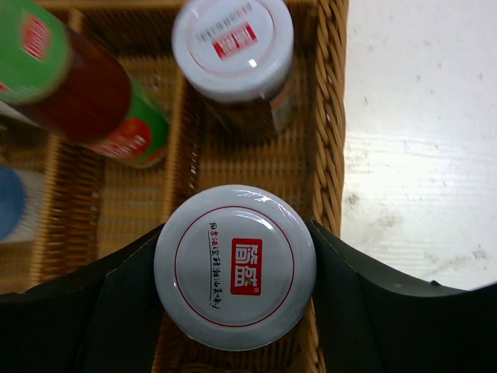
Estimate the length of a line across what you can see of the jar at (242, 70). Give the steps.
Actual span ≈ 5.6 cm
Opposite edges: (182, 70), (290, 70)
Apparent span = 290 - 182 = 108 px
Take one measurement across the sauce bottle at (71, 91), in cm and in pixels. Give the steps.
Actual span ≈ 4.7 cm
Opposite edges: (47, 129), (100, 49)
Apparent span = √((100 - 47)² + (129 - 49)²) = 96 px
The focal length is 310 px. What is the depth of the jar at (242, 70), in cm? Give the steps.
Distance from the camera = focal length · actual span / apparent span = 310 · 5.6 / 108 = 16.1 cm
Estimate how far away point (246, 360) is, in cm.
22.1
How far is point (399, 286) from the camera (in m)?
0.070
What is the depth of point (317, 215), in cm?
17.7
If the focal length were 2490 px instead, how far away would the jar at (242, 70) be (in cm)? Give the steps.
Distance from the camera = focal length · actual span / apparent span = 2490 · 5.6 / 108 = 129.1 cm
